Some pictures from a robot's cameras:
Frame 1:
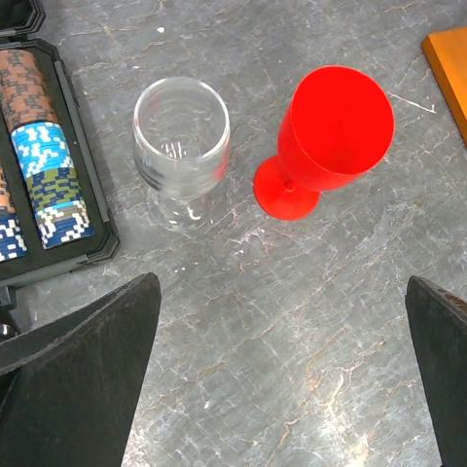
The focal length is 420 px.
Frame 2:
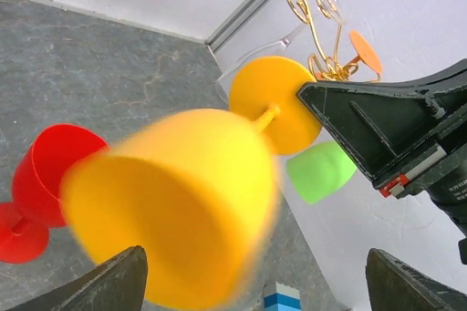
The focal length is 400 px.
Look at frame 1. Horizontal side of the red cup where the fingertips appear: left
